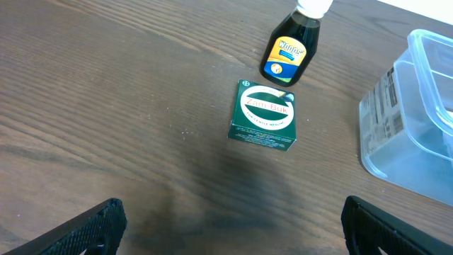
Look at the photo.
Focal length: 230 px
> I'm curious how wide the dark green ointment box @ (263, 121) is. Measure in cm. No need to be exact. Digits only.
6
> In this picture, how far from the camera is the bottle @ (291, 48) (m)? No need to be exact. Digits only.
0.25
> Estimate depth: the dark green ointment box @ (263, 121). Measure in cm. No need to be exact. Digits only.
22
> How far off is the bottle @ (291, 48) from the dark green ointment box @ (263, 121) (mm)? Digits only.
91
